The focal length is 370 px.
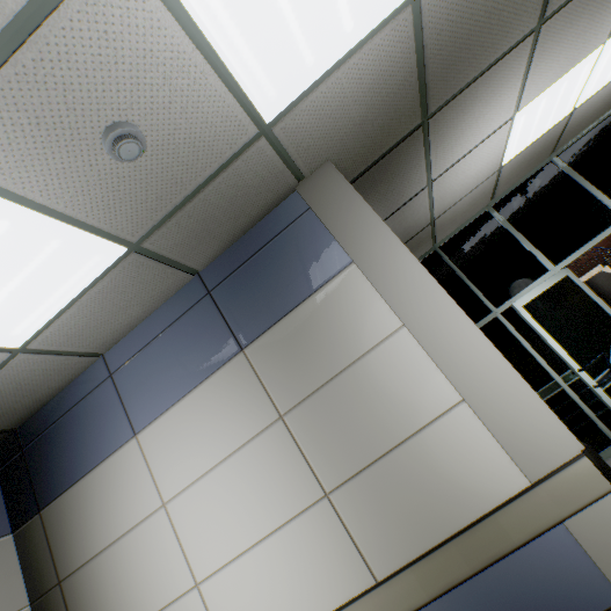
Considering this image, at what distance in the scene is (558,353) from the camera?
434cm

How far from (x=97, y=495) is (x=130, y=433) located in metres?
0.48

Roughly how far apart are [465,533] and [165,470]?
184cm

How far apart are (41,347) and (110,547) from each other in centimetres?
141

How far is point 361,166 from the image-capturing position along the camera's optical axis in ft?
9.01

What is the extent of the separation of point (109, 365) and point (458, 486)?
8.15ft

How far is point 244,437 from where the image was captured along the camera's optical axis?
237cm

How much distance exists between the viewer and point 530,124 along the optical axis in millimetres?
3857

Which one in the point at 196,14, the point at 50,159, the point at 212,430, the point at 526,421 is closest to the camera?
the point at 196,14

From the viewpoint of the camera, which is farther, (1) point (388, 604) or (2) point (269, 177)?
(2) point (269, 177)

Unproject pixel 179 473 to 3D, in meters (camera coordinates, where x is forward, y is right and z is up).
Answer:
(2.48, -0.82, -1.09)

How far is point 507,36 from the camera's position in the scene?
8.06 feet

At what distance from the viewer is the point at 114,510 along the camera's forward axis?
8.54ft

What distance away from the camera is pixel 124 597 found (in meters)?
2.46

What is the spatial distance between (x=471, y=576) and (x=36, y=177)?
2630 millimetres

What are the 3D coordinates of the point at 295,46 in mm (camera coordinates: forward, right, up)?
(1673, -48, 1202)

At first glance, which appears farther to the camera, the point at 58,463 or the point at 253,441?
the point at 58,463

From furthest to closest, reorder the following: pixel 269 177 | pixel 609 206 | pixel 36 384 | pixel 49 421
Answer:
pixel 609 206, pixel 49 421, pixel 36 384, pixel 269 177

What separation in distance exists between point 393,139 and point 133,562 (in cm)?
340

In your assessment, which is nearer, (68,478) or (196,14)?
(196,14)

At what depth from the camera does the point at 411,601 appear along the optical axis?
186cm

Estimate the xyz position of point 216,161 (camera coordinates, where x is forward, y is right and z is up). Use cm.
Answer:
(196, -48, 77)

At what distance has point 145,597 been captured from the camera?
7.91ft
